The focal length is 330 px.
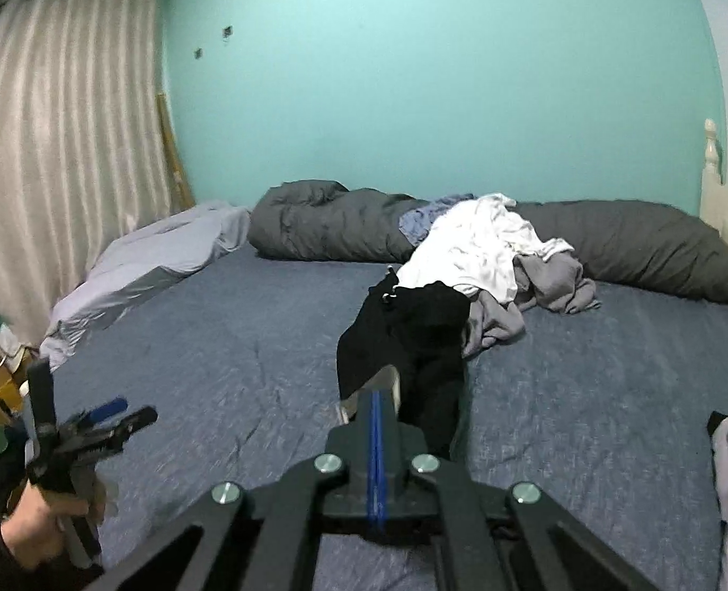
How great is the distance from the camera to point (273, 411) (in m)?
0.528

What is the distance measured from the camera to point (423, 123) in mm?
1128

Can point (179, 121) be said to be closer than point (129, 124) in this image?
No

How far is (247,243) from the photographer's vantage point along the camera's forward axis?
1406mm

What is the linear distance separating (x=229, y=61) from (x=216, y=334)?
152.7 centimetres

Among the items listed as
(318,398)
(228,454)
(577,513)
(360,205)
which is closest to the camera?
(577,513)

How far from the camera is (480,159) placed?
109.6 cm

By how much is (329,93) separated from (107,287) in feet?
3.871

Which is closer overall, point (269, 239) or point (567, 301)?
point (567, 301)

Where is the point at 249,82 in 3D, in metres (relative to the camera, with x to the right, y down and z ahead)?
(-0.588, -1.101, 1.334)

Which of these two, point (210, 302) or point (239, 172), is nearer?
point (210, 302)

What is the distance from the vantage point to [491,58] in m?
0.889

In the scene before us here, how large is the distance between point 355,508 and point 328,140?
1.472 m

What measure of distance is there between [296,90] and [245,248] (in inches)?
30.70

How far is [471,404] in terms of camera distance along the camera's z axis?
1.605 feet

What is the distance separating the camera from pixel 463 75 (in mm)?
968

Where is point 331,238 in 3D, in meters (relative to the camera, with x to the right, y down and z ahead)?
(-0.106, -0.187, 1.044)

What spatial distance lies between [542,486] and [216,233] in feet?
4.760

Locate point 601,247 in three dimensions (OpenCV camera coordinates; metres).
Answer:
(0.649, -0.143, 0.710)

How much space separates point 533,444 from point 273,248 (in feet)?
3.360

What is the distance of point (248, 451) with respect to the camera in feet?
1.507

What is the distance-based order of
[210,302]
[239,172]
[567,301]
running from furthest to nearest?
[239,172]
[210,302]
[567,301]

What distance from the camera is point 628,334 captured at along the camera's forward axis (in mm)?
551
